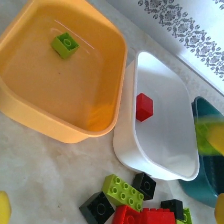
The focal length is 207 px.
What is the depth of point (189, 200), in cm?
41.7
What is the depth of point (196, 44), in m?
0.655
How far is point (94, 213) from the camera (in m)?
0.251
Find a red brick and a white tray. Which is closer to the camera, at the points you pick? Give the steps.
Red brick: pixel (143, 106), depth ≈ 38.5 cm
White tray: pixel (166, 126), depth ≈ 45.4 cm
Compare the depths: 38.5 < 45.4
Closer to the camera: red brick
